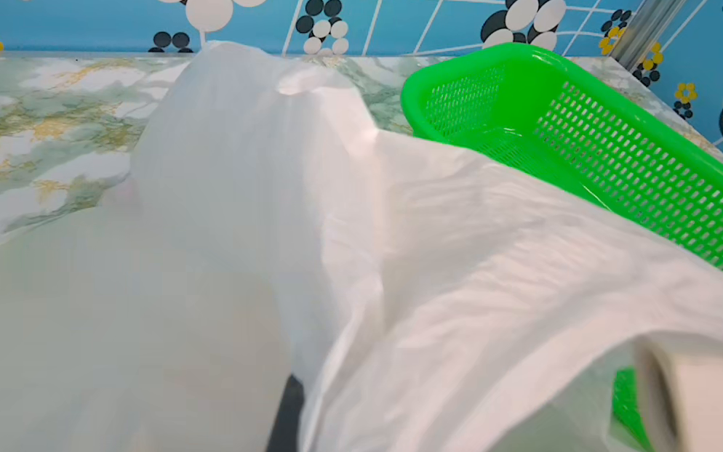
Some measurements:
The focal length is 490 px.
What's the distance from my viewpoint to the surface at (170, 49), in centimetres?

~53.6 cm

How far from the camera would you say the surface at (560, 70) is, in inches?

~21.6 in

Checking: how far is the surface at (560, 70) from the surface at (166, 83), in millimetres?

~431 mm

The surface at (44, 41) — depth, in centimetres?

~47.0 cm

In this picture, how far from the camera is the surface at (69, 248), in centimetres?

~34.3 cm

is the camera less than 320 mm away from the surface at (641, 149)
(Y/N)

N

